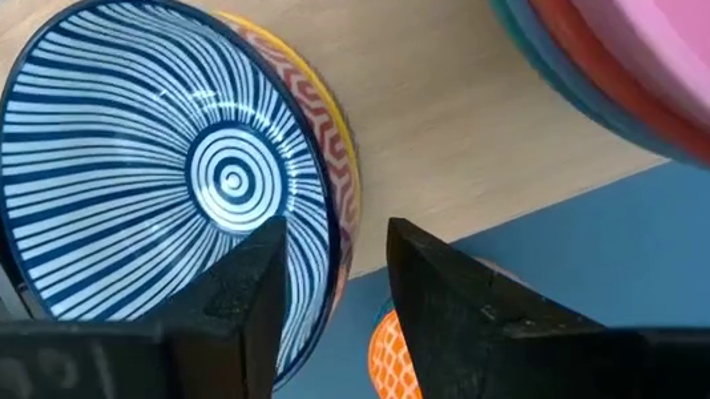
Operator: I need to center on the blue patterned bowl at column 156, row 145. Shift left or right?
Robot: Left.
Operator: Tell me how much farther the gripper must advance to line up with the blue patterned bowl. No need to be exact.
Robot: About 0.07m along the axis.
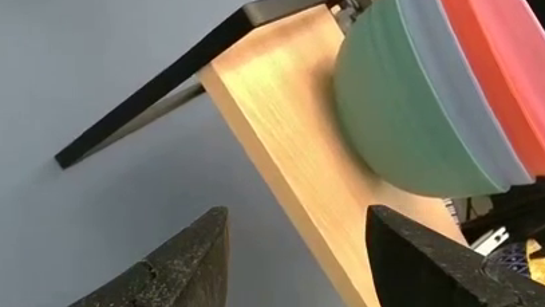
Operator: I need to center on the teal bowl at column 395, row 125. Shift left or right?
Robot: Right.
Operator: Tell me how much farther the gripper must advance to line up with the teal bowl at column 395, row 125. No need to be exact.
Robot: About 0.14m along the axis.
